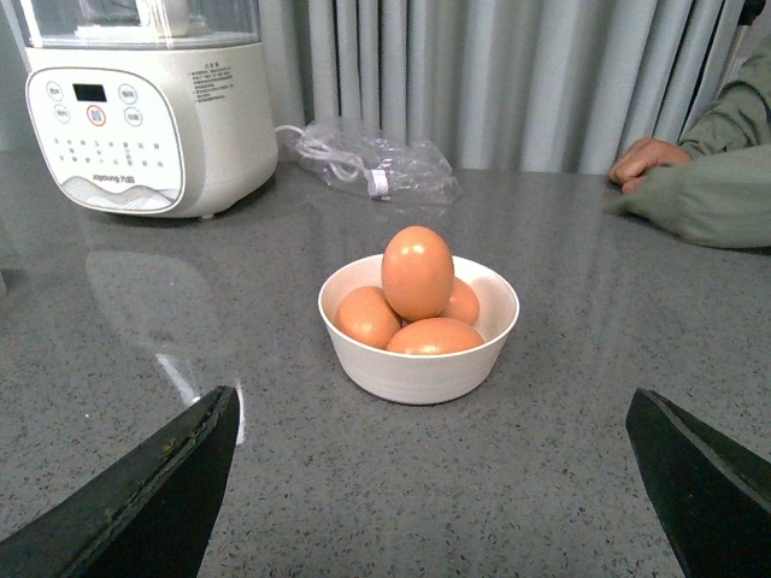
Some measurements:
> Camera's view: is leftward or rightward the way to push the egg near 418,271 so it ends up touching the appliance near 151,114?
leftward
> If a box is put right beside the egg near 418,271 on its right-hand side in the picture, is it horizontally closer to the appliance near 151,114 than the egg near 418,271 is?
no
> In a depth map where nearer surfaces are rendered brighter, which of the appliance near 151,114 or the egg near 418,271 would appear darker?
the appliance
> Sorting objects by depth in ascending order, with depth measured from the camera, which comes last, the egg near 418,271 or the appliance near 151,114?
the appliance
